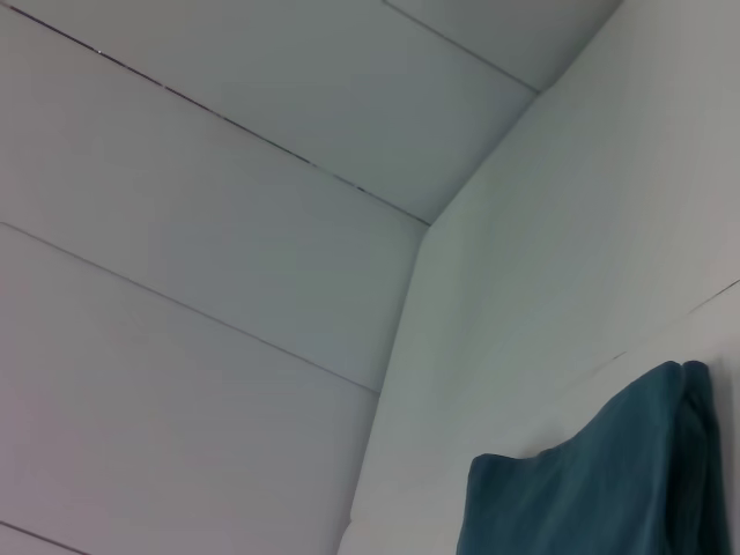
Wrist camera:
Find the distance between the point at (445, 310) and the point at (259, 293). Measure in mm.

314 mm

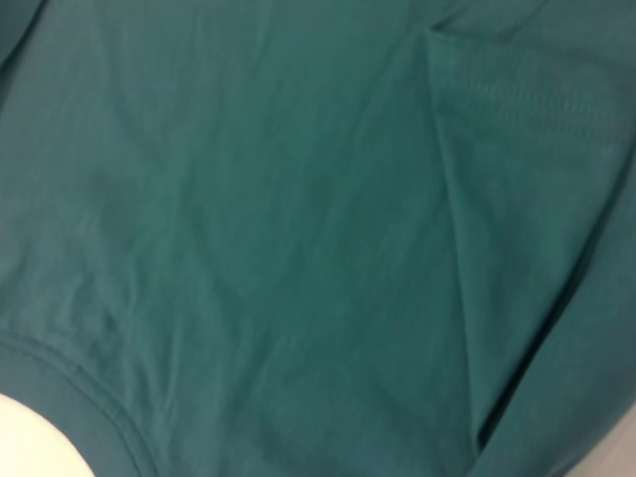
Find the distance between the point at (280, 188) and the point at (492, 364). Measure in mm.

110 mm

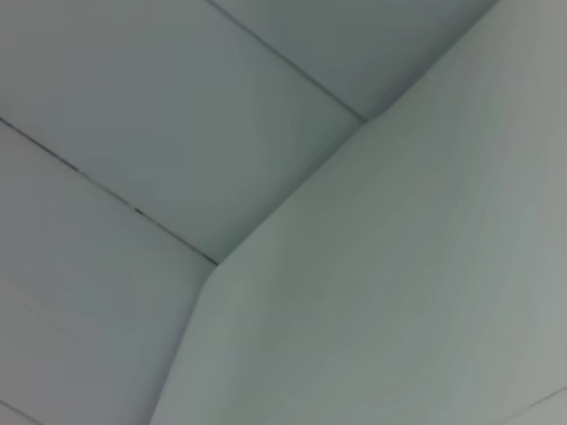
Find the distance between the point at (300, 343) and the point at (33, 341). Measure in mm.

419 mm

